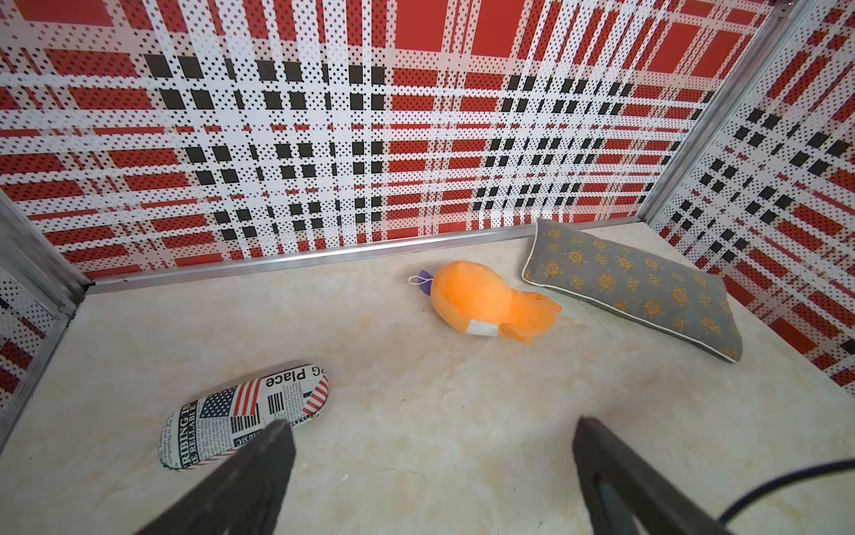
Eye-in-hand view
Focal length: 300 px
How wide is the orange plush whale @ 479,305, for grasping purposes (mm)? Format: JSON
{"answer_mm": 82}
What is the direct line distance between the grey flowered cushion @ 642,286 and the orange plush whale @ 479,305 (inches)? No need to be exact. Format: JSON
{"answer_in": 13}
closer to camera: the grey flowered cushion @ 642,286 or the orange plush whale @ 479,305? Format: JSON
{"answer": "orange plush whale"}
